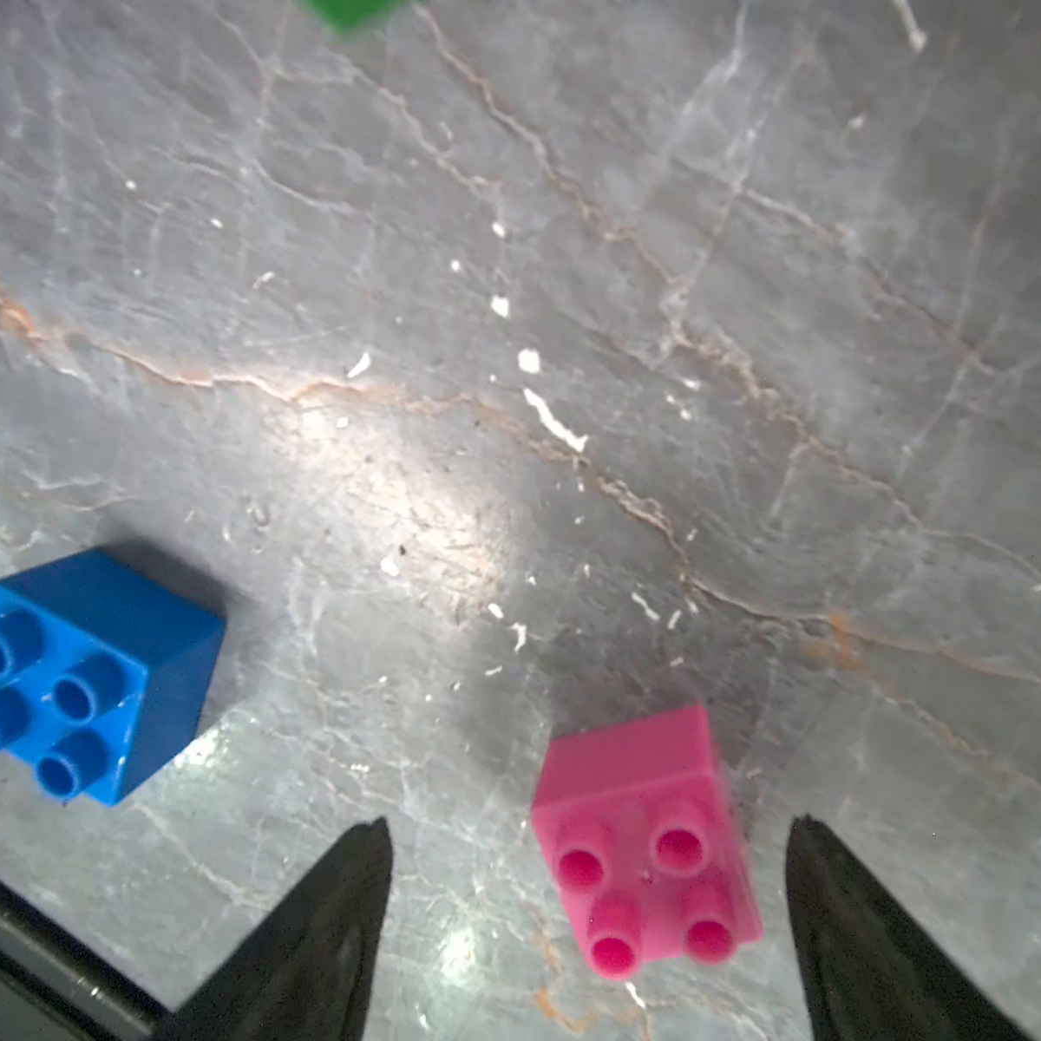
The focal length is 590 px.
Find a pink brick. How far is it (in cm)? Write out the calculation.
Pixel: (632, 808)
Opposite edges: (551, 871), (737, 827)
Span in pixels = sqrt((737 - 551)**2 + (871 - 827)**2) = 191 px
True span ~ 3.0 cm
Distance = focal length * true span / span in pixels = 590 * 3.0 / 191 = 9.3 cm
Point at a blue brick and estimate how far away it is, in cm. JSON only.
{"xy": [88, 652], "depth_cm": 10.2}
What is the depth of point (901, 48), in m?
0.082
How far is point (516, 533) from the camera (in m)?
0.106
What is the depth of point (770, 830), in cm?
11.4
